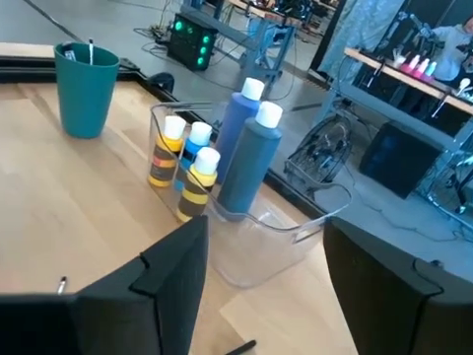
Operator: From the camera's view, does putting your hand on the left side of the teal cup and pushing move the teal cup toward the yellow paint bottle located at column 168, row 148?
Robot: Yes
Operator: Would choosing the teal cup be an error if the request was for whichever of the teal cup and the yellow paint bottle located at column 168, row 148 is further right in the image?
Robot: Yes
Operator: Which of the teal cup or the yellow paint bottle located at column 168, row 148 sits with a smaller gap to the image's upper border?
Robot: The teal cup
